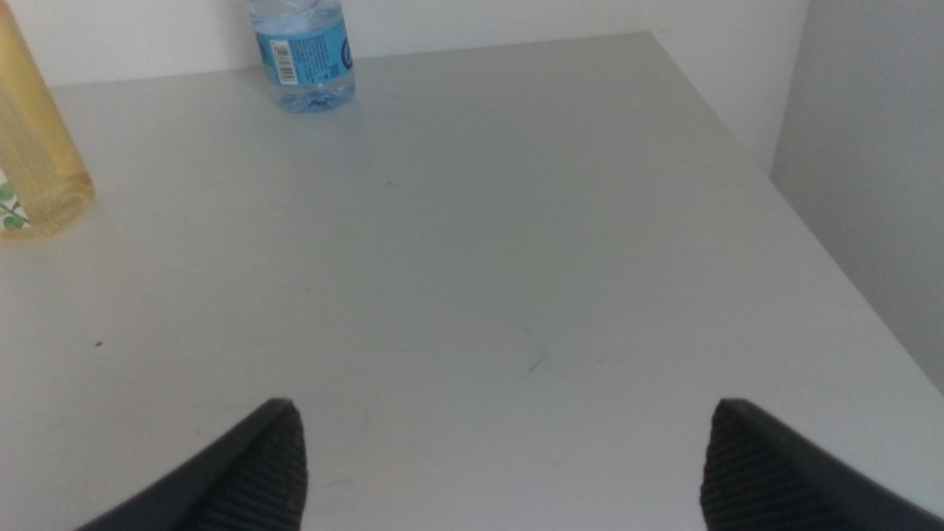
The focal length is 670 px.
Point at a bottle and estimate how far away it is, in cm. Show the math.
Position in the image: (297, 24)
Endpoints: (262, 60), (347, 43)
Apparent size = √((347 - 262)² + (60 - 43)²) = 87 px
Real size ≈ 6.5 cm
Depth = focal length · real size / apparent size = 670 · 6.5 / 87 = 50.1 cm
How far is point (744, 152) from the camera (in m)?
0.430
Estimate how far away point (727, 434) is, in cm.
10.7
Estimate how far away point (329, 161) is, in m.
0.459
